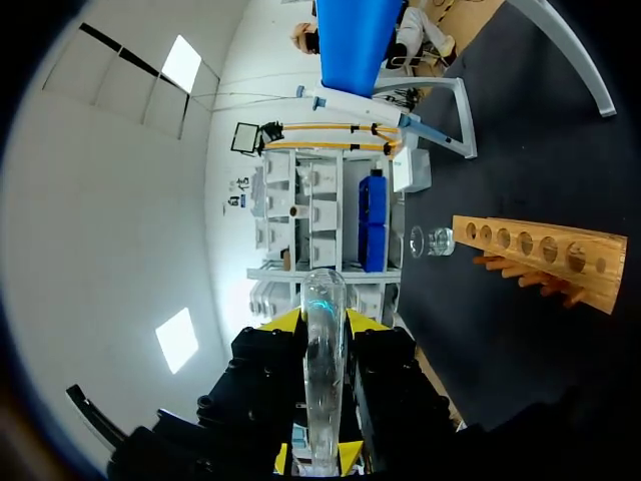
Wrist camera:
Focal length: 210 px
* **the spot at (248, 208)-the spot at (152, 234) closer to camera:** the spot at (152, 234)
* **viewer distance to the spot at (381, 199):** 175 cm
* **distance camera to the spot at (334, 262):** 193 cm
